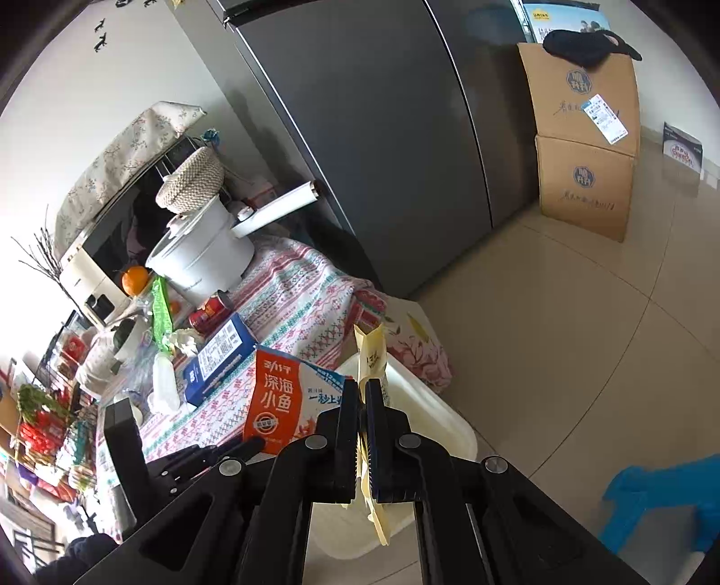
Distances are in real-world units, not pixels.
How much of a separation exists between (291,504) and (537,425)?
0.552 meters

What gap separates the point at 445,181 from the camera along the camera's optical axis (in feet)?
1.898

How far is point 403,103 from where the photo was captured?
0.429m

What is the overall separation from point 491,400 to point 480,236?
0.478 metres

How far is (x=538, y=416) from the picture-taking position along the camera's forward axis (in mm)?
444

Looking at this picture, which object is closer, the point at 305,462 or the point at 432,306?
the point at 305,462

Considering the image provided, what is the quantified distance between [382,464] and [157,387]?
50.4 cm

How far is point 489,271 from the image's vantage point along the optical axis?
713 mm

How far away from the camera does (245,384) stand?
36.7cm

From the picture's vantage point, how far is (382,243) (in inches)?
23.25

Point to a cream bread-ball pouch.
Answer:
(372, 356)

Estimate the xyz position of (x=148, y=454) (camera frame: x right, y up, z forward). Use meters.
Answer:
(-0.398, -0.257, 0.355)

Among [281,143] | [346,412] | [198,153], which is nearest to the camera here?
[346,412]

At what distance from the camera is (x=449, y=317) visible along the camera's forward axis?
67.2 centimetres

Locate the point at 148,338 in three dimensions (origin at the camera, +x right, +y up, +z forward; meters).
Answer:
(-0.541, -0.054, 0.549)

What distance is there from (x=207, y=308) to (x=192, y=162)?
31.2cm

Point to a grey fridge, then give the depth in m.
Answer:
(383, 135), 0.453 m

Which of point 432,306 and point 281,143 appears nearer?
point 281,143

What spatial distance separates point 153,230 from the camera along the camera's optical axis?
582 mm
